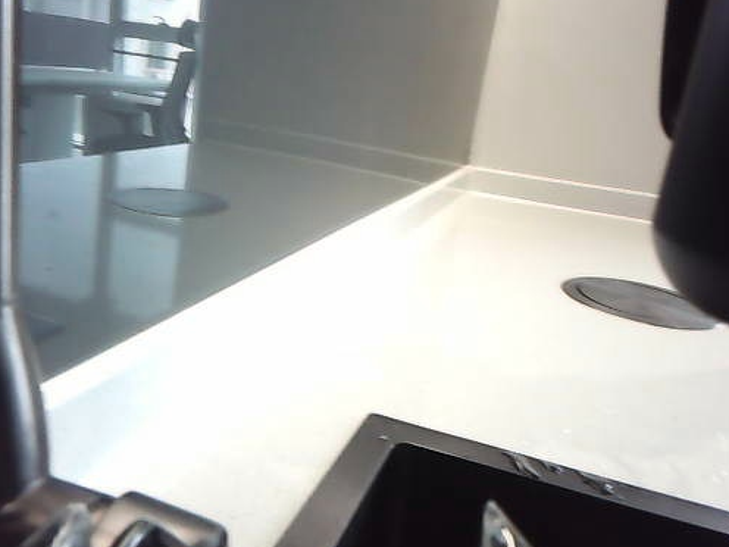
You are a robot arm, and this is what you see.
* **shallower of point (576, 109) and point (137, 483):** Point (137, 483).
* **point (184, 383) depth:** 415 mm.
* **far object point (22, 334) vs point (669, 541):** Point (669, 541).
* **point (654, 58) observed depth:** 1204 mm.
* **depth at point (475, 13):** 1113 mm.
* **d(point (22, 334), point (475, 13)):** 1076 mm.
